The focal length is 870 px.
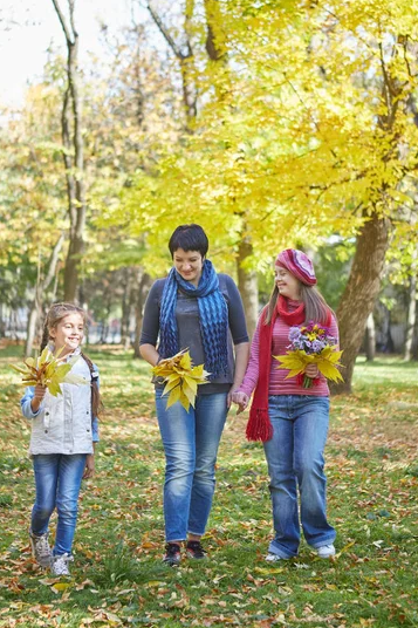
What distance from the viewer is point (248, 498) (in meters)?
7.92

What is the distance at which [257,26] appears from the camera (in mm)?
13123

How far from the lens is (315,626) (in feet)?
14.5

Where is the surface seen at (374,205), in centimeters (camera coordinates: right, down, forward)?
(276, -181, 1447)

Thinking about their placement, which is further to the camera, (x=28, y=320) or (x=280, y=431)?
(x=28, y=320)

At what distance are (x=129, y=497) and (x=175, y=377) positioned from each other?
3.16 meters

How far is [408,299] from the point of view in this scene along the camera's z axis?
45275 mm

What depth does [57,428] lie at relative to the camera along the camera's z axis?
5233mm

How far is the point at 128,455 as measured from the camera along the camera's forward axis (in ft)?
34.4

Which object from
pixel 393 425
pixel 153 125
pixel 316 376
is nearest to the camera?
pixel 316 376

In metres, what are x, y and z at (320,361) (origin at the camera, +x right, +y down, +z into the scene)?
(0.69, 0.29, 5.36)

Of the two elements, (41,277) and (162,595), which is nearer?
(162,595)

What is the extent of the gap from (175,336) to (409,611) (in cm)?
210

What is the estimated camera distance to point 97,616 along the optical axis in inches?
176

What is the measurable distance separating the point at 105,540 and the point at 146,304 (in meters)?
1.92

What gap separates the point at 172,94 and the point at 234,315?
939 inches

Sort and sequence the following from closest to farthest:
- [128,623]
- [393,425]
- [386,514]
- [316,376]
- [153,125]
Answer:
[128,623] < [316,376] < [386,514] < [393,425] < [153,125]

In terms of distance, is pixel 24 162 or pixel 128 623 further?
pixel 24 162

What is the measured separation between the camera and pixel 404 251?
1883 cm

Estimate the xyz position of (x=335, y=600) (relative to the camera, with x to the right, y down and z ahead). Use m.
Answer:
(0.70, 1.58, 4.79)

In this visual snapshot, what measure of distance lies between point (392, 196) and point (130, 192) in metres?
6.55

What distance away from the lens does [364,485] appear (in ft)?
27.7

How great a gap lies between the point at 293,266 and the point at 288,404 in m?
0.89
